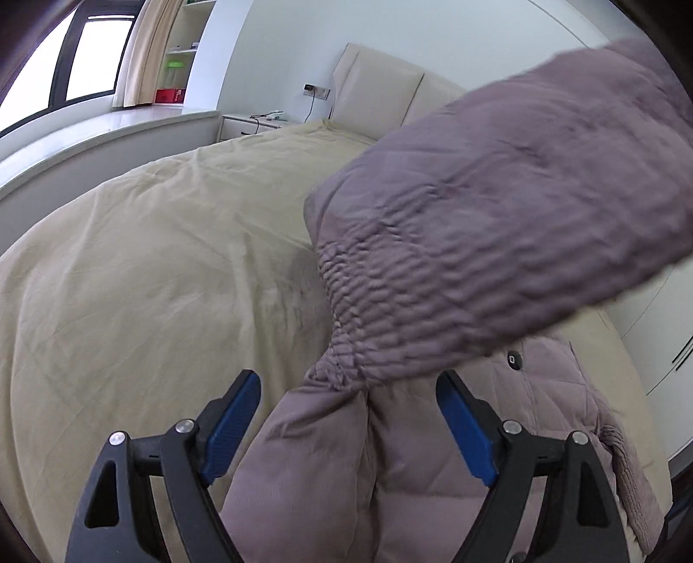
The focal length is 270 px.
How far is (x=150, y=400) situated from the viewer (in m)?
0.122

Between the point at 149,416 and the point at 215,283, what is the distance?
0.123 metres

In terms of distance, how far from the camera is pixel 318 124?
125.2 centimetres

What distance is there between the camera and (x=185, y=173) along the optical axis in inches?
13.28

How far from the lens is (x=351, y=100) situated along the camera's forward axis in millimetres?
1322

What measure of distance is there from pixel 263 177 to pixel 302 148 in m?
0.370

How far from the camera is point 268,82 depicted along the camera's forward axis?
1383mm

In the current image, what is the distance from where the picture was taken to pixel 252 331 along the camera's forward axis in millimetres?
189

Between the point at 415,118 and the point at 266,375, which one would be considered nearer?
the point at 266,375

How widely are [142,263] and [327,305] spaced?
17.2cm

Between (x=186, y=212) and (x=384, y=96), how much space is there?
157.7 centimetres

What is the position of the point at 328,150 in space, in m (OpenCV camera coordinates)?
(-0.060, -0.500, 0.790)

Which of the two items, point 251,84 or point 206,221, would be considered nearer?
point 206,221

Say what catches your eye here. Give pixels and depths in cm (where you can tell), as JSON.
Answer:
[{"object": "beige bed", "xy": [151, 269], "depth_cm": 18.4}, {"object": "lifted sleeve", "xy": [497, 242]}, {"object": "nightstand", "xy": [256, 126], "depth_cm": 130.3}, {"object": "window ledge", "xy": [87, 138]}]

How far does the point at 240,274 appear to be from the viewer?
0.226 m

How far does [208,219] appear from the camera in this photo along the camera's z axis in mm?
267

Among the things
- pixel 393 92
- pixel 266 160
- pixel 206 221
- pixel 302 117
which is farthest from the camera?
pixel 302 117

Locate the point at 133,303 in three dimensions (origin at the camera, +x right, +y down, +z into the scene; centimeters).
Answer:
(-16.1, 0.3, 15.4)
